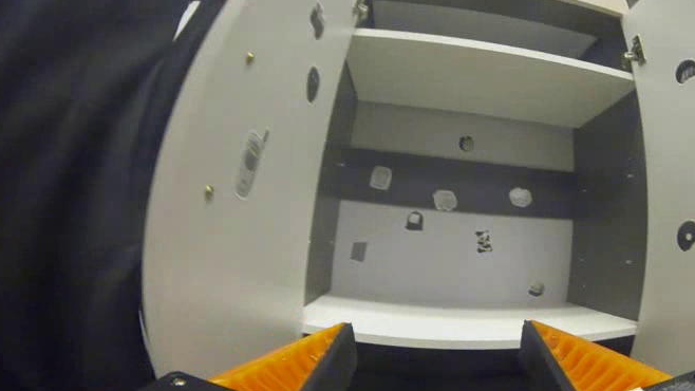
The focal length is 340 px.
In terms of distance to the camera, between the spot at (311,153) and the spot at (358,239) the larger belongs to the spot at (358,239).
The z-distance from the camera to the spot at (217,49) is seventeen centimetres.
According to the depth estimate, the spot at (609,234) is forty-six centimetres from the camera.
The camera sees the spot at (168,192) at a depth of sixteen centimetres.
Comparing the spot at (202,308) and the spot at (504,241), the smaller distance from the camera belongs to the spot at (202,308).
